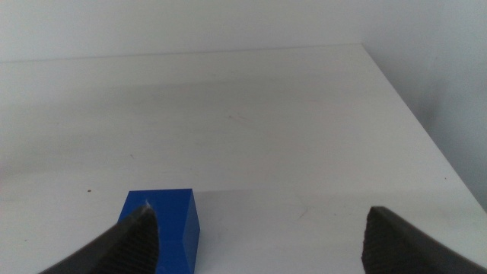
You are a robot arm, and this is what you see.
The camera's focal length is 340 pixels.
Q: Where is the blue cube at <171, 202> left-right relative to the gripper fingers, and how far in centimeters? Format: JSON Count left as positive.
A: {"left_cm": 6.3}
